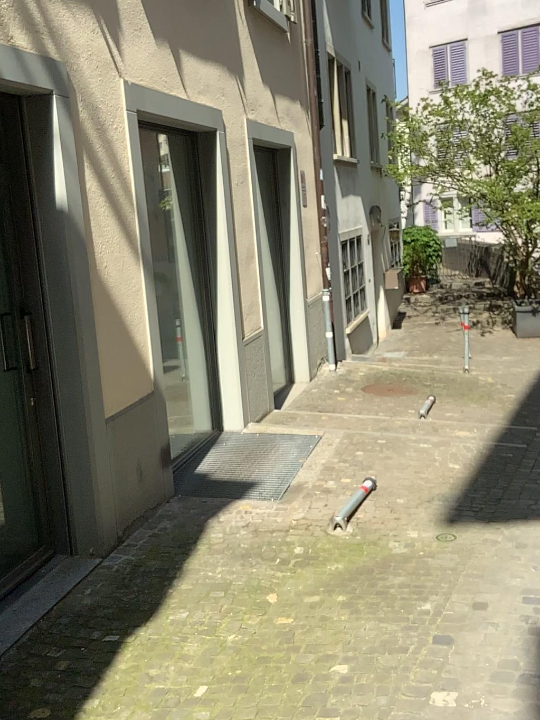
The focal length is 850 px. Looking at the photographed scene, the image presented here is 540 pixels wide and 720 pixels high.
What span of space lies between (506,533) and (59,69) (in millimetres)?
3401

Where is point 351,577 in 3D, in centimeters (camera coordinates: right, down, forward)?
(40, 105, 417)

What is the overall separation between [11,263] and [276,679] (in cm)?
253

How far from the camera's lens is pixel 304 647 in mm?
3486

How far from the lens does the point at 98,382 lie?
15.4 ft

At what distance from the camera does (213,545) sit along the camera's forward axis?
481 cm

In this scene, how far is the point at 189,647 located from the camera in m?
3.61

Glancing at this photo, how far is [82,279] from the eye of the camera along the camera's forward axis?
4.52 m

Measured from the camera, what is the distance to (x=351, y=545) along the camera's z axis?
460 centimetres

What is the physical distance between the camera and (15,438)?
472 cm

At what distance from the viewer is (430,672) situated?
3.16 metres

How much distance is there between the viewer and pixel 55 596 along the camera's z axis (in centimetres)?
425

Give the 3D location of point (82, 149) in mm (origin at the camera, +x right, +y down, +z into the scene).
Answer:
(-1011, -1140, 4570)

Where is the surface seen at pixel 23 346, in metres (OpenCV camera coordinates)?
(-1.30, -0.07, 4.55)
